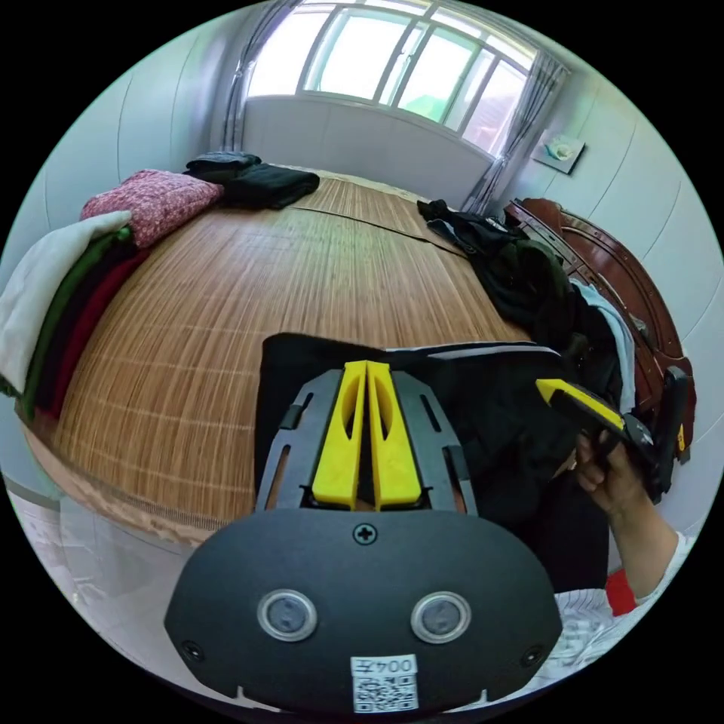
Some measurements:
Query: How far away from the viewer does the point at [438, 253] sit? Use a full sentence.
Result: The distance from the camera to the point at [438, 253] is 88.1 cm.
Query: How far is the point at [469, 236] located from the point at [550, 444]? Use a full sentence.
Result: Between the point at [469, 236] and the point at [550, 444], the distance is 109.4 cm.
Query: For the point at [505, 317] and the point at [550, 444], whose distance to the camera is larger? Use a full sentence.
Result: Of the point at [505, 317] and the point at [550, 444], the one with the larger depth is the point at [505, 317].
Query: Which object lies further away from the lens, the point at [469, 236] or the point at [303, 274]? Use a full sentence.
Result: For the point at [469, 236] versus the point at [303, 274], the deeper object is the point at [469, 236].
